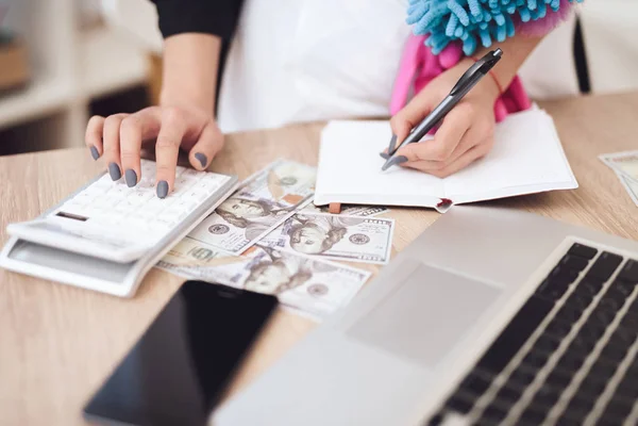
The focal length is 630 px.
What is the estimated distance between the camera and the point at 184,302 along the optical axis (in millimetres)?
530

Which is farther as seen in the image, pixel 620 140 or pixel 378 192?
pixel 620 140

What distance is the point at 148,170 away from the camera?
709 mm

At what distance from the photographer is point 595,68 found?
117cm

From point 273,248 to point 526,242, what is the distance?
243 millimetres

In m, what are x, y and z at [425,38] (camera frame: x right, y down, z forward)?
(0.14, -0.23, 0.84)

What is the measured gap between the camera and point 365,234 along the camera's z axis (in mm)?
635

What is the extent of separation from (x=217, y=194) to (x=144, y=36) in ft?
2.48

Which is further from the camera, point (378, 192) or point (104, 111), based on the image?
point (104, 111)

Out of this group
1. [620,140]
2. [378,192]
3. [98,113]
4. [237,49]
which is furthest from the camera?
[98,113]

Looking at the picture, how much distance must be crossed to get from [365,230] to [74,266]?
0.28 m

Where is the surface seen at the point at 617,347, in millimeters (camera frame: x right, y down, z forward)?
(219, 99, 465)

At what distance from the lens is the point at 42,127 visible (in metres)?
2.01

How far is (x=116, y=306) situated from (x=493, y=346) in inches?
12.1

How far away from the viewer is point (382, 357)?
0.46 meters

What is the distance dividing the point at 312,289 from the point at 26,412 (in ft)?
0.79

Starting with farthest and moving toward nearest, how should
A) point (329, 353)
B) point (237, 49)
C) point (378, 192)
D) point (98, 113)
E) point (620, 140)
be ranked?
point (98, 113)
point (237, 49)
point (620, 140)
point (378, 192)
point (329, 353)

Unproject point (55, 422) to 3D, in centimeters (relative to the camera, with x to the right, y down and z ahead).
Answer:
(-18, 14, 43)

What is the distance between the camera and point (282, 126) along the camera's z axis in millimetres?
916

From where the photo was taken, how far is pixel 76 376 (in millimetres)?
463

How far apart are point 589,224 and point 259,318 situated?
0.36 metres

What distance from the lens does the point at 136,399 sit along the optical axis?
429 mm

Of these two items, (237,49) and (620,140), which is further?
(237,49)
